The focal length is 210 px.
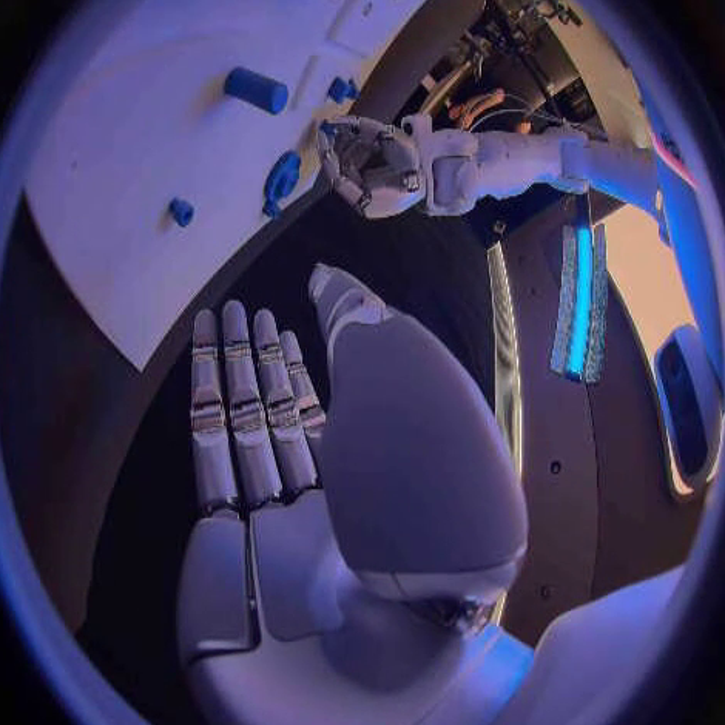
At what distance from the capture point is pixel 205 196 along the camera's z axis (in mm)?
122

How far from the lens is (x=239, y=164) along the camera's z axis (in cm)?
13.6

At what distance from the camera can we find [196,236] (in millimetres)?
143

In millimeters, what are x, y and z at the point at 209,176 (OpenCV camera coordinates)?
(-119, -117, 110)

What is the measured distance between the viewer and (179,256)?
13.3cm

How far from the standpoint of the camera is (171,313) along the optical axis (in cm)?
16.5

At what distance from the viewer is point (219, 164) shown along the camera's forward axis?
112 mm

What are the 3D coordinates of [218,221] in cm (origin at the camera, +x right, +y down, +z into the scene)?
(-14.6, -11.6, 16.2)

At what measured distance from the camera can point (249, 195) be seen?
18.6 cm

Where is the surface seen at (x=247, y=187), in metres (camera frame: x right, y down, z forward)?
(-0.123, -0.152, 0.173)

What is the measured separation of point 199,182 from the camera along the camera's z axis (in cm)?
10.4

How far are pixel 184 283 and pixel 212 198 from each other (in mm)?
80

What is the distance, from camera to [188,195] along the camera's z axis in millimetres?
101
